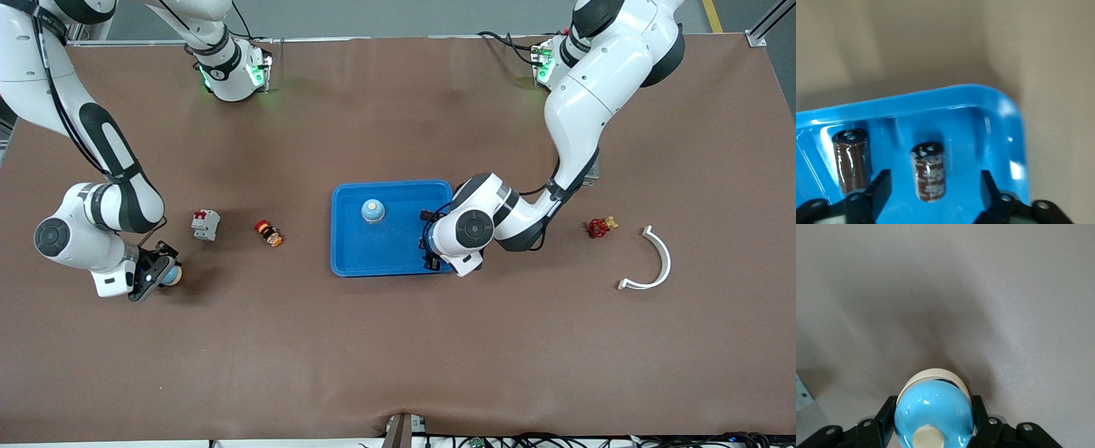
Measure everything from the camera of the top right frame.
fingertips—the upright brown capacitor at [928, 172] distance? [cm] 1.5 cm
